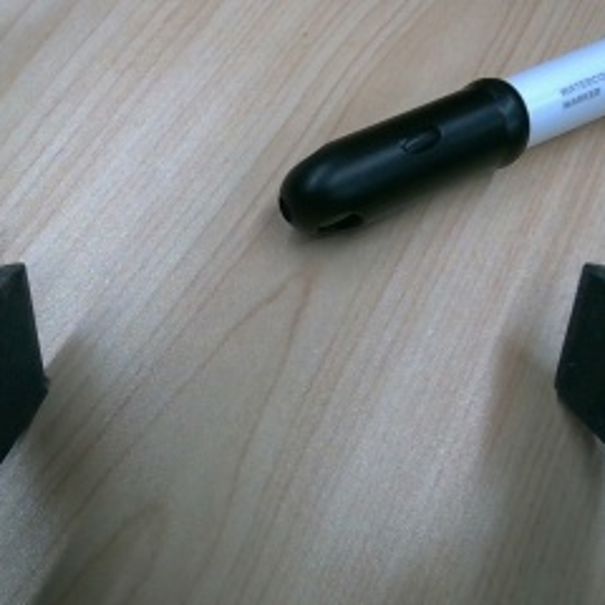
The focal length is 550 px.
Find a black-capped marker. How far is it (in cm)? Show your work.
Location: (465, 132)
Endpoints: (521, 74), (547, 137)
Size in the image = √((547 − 521)² + (137 − 74)²) = 68 px
Physical size ≈ 1.3 cm
Depth = focal length × physical size ÷ size in the image = 550 × 1.3 ÷ 68 = 10.5 cm
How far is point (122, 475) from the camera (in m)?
0.089
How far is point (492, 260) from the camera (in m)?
0.105
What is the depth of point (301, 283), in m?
0.103
